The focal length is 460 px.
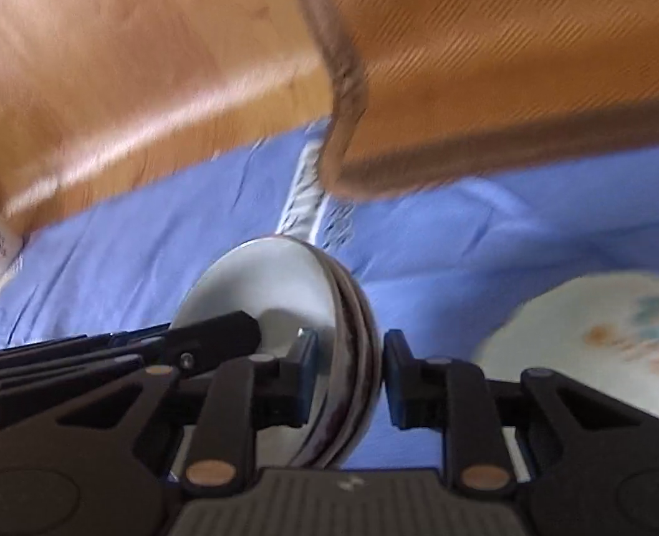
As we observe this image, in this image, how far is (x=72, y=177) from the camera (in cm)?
61.5

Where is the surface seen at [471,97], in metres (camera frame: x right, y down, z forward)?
(0.102, -0.122, 0.311)

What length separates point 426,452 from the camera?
18.0 cm

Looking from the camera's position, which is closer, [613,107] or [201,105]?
[613,107]

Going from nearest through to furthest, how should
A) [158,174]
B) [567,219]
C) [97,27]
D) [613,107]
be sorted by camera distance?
[567,219], [613,107], [97,27], [158,174]

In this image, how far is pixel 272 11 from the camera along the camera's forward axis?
1.327 ft

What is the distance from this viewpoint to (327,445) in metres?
0.12

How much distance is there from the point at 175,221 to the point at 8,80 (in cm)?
38.3

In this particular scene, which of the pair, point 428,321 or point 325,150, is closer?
point 428,321

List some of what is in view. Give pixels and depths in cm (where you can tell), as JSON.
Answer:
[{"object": "bowls", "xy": [292, 328]}, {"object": "plates", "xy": [641, 359], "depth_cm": 14.2}]

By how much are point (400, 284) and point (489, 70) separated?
0.677 feet

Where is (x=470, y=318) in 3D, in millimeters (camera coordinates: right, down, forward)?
(64, 24, 204)

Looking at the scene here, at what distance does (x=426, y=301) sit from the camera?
0.719 feet

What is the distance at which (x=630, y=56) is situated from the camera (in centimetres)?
25.7

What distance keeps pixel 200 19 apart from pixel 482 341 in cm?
41.5

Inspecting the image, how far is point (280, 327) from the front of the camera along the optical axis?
174mm

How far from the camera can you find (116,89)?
49.9cm

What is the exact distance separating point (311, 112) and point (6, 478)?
433mm
